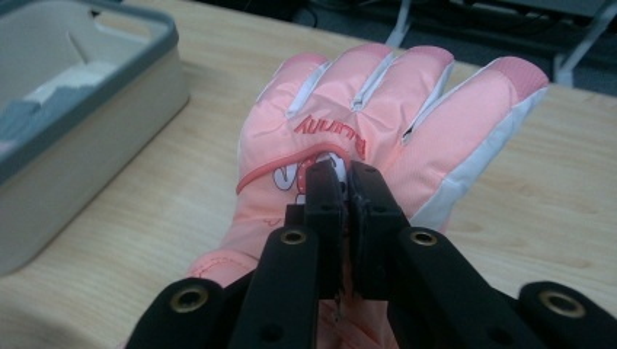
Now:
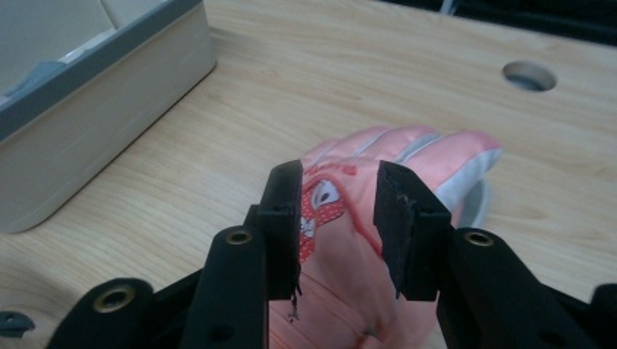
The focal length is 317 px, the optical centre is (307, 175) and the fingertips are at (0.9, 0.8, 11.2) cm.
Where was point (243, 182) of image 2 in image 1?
[223, 213]
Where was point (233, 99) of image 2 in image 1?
[208, 132]
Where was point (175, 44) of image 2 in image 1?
[152, 86]
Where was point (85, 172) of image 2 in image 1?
[68, 211]
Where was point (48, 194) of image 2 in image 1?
[35, 235]
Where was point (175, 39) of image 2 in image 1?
[152, 82]
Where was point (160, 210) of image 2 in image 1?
[145, 243]
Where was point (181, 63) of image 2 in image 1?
[157, 102]
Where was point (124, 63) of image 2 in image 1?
[106, 108]
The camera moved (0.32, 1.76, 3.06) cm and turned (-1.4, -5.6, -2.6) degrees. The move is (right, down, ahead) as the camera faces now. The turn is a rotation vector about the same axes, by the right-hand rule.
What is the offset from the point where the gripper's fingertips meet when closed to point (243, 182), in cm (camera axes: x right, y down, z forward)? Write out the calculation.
Match in image 1: (223, 213)
Lens distortion: small
Without the rotation = (223, 213) rotated by (1.4, 5.6, 2.6) degrees = (254, 201)
Parallax in y = 201 - 182 = 19 px
Pixels from centre = 201 - 175 = 26 px
Depth = (focal length · move down - pixels from centre · move ahead) / parallax = (317 · 1.76 - 26 · 3.06) / 19 = (557.92 - 79.56) / 19 = 478.36 / 19 = 25.2 cm
Right of the camera = (x - centre x) · depth / focal length = (243 - 307) · 25.2 / 317 = -5.1 cm
Down from the camera = (y - centre y) · depth / focal length = (182 - 175) · 25.2 / 317 = 0.6 cm
Offset = (right, down, depth) - fingertips = (-5.1, 0.6, 25.2) - (0.9, 0.8, 11.2) = (-6.0, -0.2, 14.0) cm
Between the fingers? no
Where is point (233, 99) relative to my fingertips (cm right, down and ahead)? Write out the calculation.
Match in image 1: (208, 132)
Lens distortion: small
Without the rotation = (208, 132) rotated by (1.4, 5.6, 2.6) degrees = (243, 122)
Parallax in y = 122 - 99 = 23 px
Pixels from centre = 122 - 175 = -53 px
Depth = (focal length · move down - pixels from centre · move ahead) / parallax = (317 · 1.76 - (-53) · 3.06) / 23 = (557.92 - (-162.18)) / 23 = 720.1 / 23 = 31.3 cm
Right of the camera = (x - centre x) · depth / focal length = (233 - 307) · 31.3 / 317 = -7.3 cm
Down from the camera = (y - centre y) · depth / focal length = (99 - 175) · 31.3 / 317 = -7.5 cm
Offset = (right, down, depth) - fingertips = (-7.3, -7.5, 31.3) - (0.9, 0.8, 11.2) = (-8.2, -8.3, 20.1) cm
Between the fingers? no
